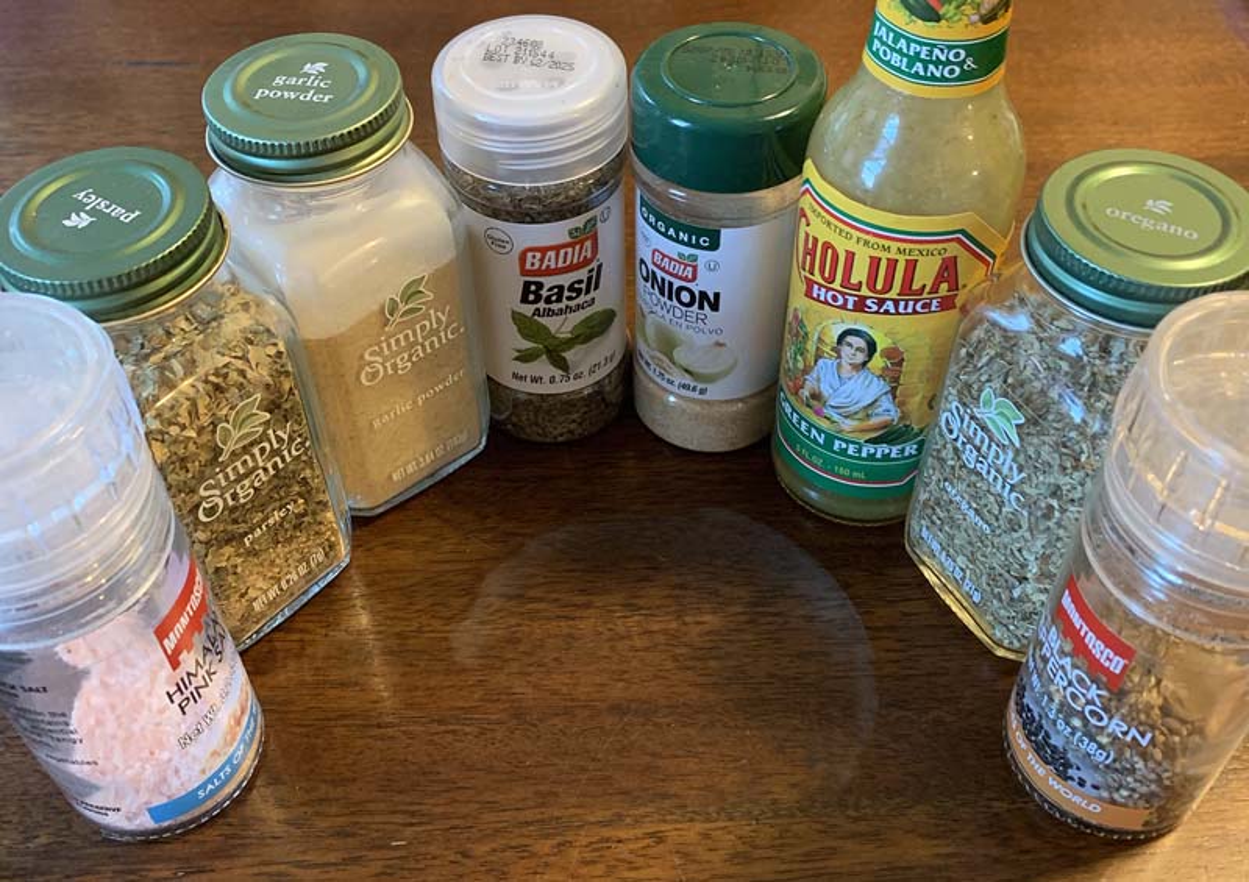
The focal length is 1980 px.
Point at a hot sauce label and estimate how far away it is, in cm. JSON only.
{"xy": [871, 336], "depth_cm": 45.4}
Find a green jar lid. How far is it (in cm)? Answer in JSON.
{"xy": [305, 108], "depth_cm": 43.9}
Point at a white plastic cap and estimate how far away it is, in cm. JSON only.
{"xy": [531, 100], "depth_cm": 45.4}
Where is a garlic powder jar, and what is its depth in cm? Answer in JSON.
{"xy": [353, 255], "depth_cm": 44.7}
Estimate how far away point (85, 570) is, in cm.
38.2
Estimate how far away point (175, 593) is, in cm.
40.6
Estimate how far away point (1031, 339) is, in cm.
42.0
